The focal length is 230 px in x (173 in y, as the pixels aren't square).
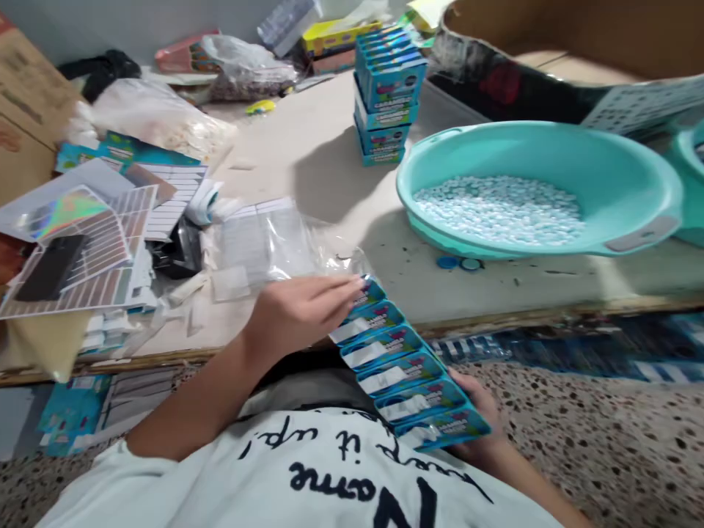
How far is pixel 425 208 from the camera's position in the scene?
44.6 cm

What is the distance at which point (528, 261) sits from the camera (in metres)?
0.43

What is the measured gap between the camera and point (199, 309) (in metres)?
0.37

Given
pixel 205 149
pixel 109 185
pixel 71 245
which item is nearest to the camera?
pixel 71 245

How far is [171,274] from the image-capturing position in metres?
0.38

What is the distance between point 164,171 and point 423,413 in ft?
2.23

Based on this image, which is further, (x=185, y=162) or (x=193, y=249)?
(x=185, y=162)

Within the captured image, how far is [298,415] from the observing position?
212 mm

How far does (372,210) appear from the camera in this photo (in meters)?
0.49

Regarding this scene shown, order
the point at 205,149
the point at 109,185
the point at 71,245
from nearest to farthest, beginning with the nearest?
the point at 71,245
the point at 109,185
the point at 205,149

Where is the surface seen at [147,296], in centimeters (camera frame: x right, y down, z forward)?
(-34.6, 7.3, 33.4)

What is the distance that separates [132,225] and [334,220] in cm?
38.9

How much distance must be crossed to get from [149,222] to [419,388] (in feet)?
1.73

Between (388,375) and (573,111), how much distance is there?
1.877 feet

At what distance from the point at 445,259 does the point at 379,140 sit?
0.33m

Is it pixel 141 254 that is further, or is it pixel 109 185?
pixel 109 185

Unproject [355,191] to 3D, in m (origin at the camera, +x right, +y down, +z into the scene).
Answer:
(0.003, -0.202, 0.505)

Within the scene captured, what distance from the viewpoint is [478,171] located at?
0.51 m

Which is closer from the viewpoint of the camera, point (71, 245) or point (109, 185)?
point (71, 245)

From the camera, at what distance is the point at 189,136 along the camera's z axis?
1.488 feet

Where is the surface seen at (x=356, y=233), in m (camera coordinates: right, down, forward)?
(0.004, -0.077, 0.455)

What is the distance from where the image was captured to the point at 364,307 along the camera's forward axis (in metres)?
0.25

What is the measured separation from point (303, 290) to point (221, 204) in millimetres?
424
